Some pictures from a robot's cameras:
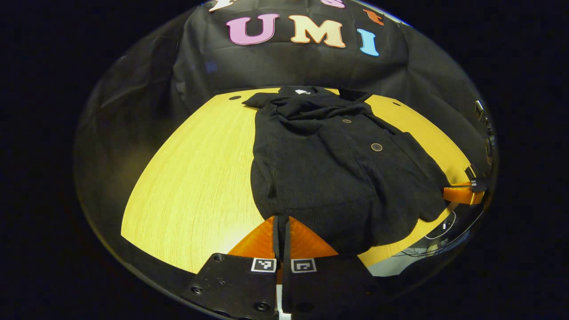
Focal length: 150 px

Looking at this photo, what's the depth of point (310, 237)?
9.6 cm.
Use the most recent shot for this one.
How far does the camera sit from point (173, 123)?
59.1 cm.
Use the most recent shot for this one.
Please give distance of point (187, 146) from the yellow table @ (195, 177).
11.2 cm.
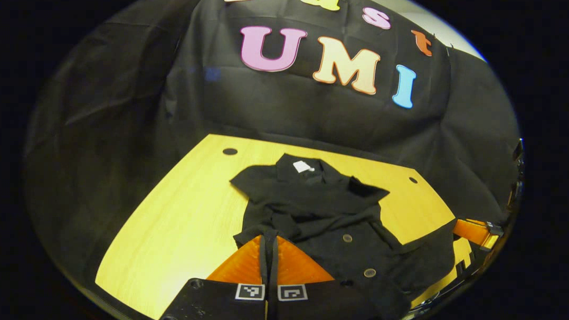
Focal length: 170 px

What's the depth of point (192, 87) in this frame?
70.7 cm.
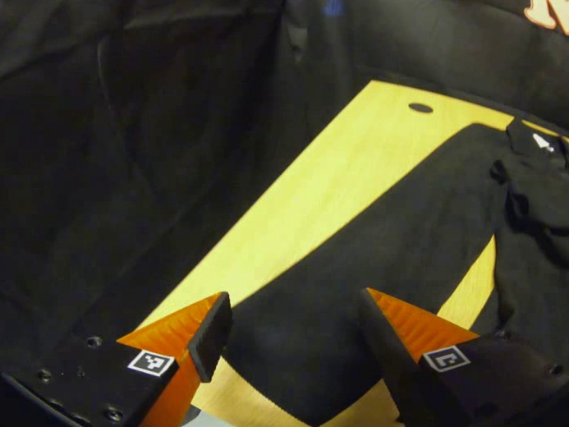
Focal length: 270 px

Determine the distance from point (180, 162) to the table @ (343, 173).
26.9 cm.
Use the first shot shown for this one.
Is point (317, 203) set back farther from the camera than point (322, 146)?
Nope.
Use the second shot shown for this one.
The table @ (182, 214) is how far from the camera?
27.1 cm.
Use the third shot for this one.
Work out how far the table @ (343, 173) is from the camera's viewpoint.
28.0 cm.
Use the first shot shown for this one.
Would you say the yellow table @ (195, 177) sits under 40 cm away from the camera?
Yep.
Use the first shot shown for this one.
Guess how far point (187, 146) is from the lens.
23.8 cm.
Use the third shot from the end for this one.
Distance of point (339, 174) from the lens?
16.9 cm.
